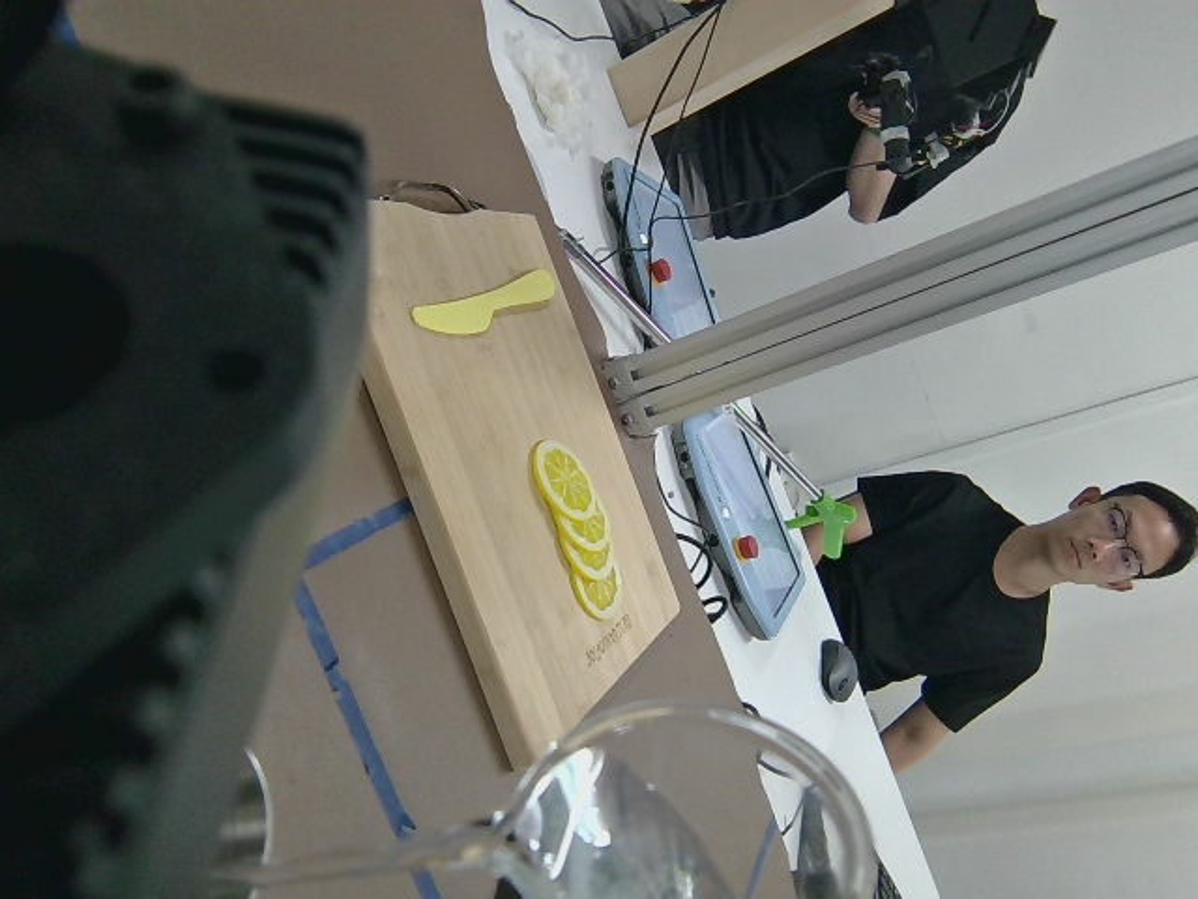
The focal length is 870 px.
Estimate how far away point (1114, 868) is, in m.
2.213
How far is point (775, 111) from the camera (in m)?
1.461
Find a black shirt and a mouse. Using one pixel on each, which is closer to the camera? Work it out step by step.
Black shirt: pixel (918, 600), depth ≈ 173.1 cm
Mouse: pixel (837, 665), depth ≈ 130.2 cm
Compare the depths: 130.2 < 173.1
Closer: mouse
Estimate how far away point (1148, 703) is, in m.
2.416
